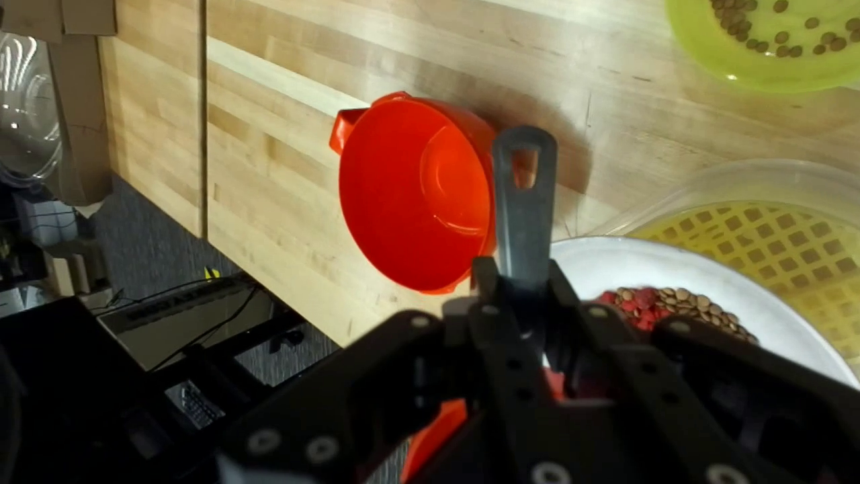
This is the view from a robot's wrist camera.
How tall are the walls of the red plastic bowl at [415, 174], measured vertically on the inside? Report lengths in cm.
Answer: 7.5
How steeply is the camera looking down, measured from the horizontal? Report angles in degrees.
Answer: 49
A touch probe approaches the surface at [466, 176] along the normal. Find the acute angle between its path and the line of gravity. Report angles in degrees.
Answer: 1
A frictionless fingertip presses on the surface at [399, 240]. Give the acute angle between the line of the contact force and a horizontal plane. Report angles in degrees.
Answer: 13
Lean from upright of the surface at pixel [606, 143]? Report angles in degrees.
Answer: 90
